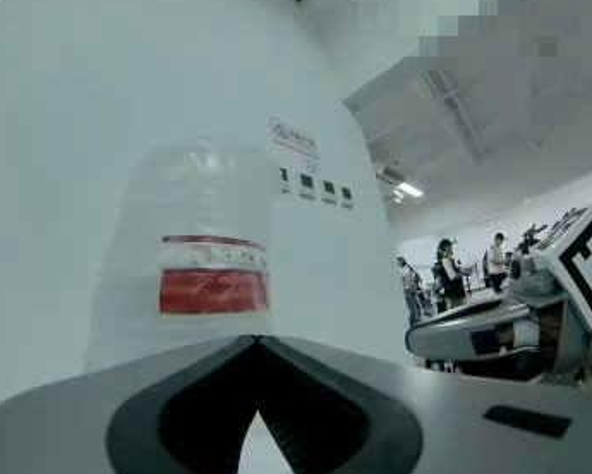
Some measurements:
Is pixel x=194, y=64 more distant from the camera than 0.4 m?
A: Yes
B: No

A

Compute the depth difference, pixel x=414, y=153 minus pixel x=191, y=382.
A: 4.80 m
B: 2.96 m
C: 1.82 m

A

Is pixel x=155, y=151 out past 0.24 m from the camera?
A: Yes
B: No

A

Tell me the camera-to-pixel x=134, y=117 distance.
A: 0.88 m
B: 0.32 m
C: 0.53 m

C

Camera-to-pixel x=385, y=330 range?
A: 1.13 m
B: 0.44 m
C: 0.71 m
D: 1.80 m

A

